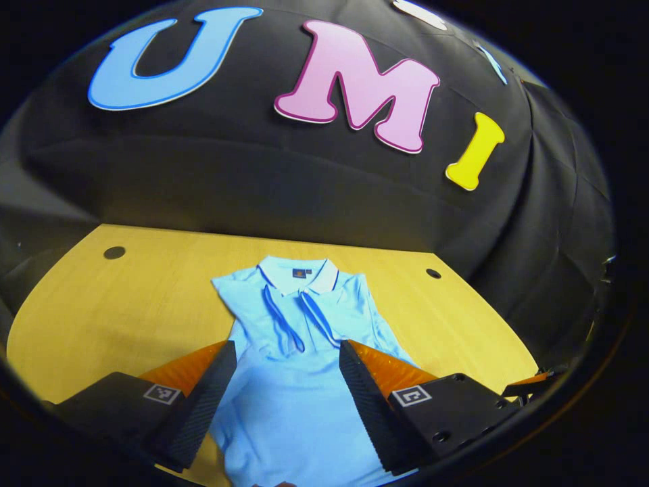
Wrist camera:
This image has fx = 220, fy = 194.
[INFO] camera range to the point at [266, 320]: 0.299 m
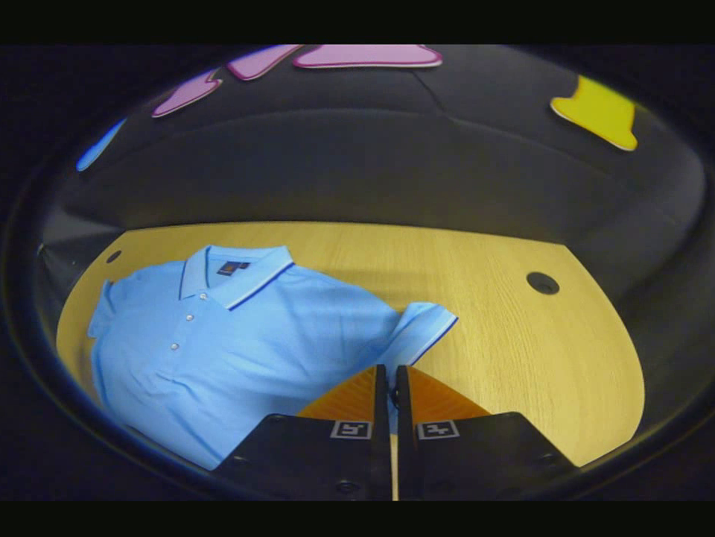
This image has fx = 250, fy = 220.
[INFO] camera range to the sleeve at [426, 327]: 0.176 m
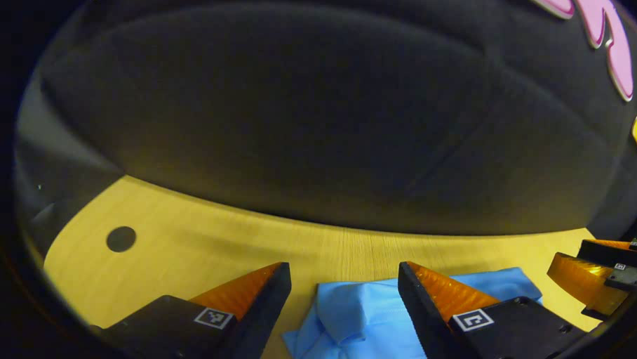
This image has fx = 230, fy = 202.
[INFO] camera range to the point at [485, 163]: 0.165 m
